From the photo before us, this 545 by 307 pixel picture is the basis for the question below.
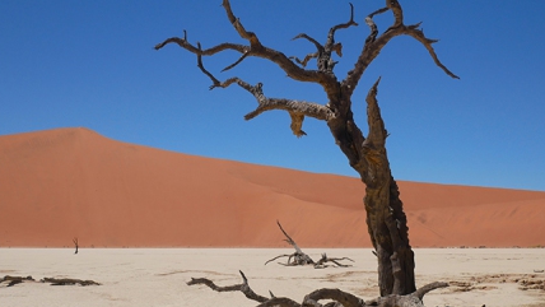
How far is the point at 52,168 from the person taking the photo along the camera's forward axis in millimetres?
45732

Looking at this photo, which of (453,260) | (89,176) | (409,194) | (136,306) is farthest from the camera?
(409,194)

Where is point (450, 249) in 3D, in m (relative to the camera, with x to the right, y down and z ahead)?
(8.35, 4.50, 26.60)

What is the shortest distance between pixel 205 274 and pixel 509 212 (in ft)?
89.6

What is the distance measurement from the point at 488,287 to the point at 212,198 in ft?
120

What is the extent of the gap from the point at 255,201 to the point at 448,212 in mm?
14610

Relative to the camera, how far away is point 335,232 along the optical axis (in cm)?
3407

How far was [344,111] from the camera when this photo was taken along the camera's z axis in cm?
619

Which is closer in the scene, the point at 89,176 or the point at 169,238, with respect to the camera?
the point at 169,238

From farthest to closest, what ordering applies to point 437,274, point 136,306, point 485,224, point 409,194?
point 409,194 > point 485,224 > point 437,274 > point 136,306

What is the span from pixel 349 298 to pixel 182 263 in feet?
37.9

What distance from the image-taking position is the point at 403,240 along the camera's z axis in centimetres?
600

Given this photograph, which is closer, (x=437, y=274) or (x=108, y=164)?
(x=437, y=274)

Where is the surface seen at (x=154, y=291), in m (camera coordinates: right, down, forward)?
(-1.96, 2.29, 9.15)

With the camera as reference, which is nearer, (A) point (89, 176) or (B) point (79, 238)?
(B) point (79, 238)

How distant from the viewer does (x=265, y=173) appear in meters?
57.7

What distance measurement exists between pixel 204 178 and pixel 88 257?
30413 mm

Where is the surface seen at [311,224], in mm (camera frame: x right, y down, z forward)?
(2502, 4628, 36120)

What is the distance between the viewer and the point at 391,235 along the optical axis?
5976mm

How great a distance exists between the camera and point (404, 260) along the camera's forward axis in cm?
594

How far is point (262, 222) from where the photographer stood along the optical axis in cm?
3955

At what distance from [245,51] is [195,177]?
43.9 meters

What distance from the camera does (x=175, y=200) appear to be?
43.9m
